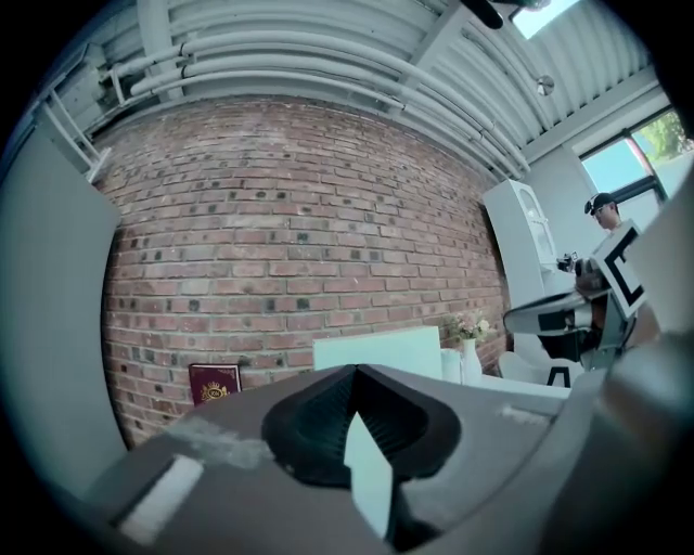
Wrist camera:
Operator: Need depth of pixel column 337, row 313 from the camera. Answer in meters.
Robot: 0.544
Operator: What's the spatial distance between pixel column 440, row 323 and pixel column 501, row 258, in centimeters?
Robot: 91.4
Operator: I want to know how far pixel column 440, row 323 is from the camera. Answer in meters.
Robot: 0.677
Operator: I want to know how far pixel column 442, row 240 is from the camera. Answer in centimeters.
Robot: 79.0
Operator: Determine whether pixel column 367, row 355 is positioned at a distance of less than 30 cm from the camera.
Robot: Yes
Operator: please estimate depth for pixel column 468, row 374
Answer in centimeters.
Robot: 52.0
